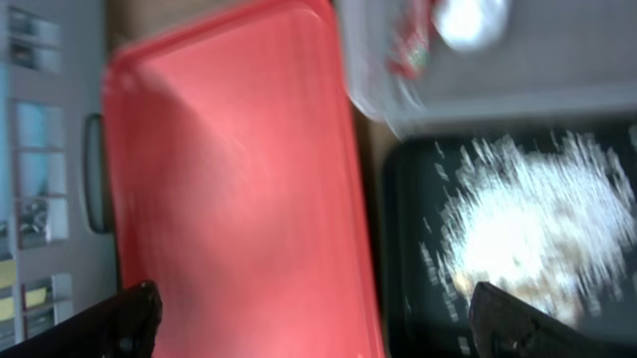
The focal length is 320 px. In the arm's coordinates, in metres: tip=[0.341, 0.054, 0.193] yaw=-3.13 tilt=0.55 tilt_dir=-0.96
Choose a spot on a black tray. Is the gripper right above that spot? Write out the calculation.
Black tray: at (423, 332)
Going straight down, the gripper lands at: (387, 224)
Gap right in the image ≈ 0.029 m
Gap up in the image ≈ -0.093 m
Image right, in the arm's axes = (cos(yaw), sin(yaw)) = (cos(-3.13), sin(-3.13)) = (-1.000, -0.012)
Image up, in the arm's axes = (-sin(yaw), cos(yaw)) = (0.012, -1.000)
Move = gap right * image right + gap up * image up = 0.029 * (-1.000, -0.012) + (-0.093) * (0.012, -1.000) = (-0.030, 0.093) m
Goal = tip + move = (0.341, 0.054) + (-0.030, 0.093) = (0.311, 0.147) m
Length of the move = sqrt((-0.030)^2 + 0.093^2) = 0.098 m
Lined up (within 0.02 m)? 0.098 >= 0.02, so no
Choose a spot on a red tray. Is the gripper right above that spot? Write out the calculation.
Red tray: at (237, 197)
Going straight down, the gripper lands at: (387, 224)
Gap right in the image ≈ -0.157 m
Gap up in the image ≈ 0.019 m
Image right, in the arm's axes = (cos(yaw), sin(yaw)) = (cos(-3.13), sin(-3.13)) = (-1.000, -0.012)
Image up, in the arm's axes = (-sin(yaw), cos(yaw)) = (0.012, -1.000)
Move = gap right * image right + gap up * image up = -0.157 * (-1.000, -0.012) + 0.019 * (0.012, -1.000) = (0.157, -0.017) m
Goal = tip + move = (0.341, 0.054) + (0.157, -0.017) = (0.498, 0.037) m
Length of the move = sqrt(0.157^2 + (-0.017)^2) = 0.158 m
Lined up (within 0.02 m)? 0.158 >= 0.02, so no
